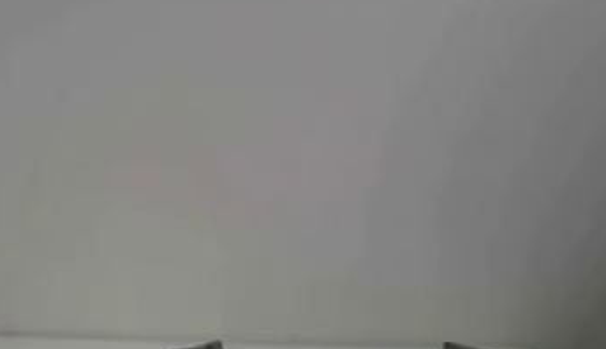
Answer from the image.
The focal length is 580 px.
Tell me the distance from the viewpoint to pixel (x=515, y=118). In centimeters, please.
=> 63.4 centimeters.
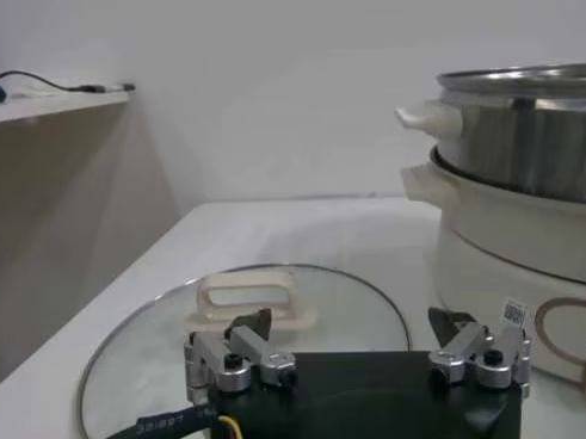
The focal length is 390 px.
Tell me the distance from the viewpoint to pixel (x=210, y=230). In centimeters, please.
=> 62.7 centimeters.
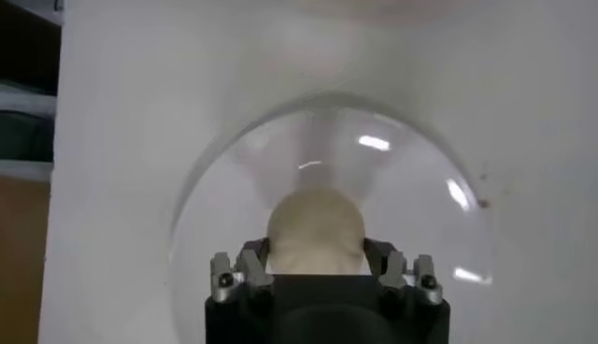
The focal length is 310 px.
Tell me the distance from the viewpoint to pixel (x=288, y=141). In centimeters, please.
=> 29.2 centimeters.
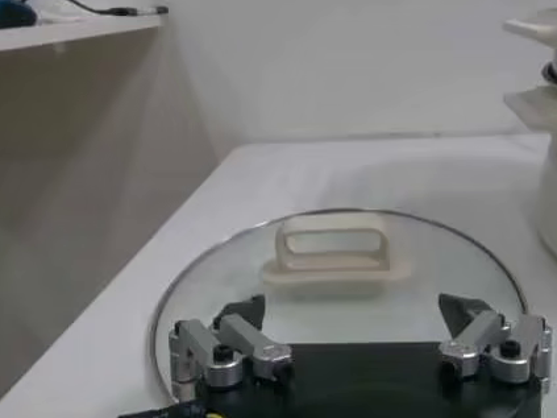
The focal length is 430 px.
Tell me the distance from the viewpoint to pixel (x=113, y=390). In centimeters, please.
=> 29.4 centimeters.
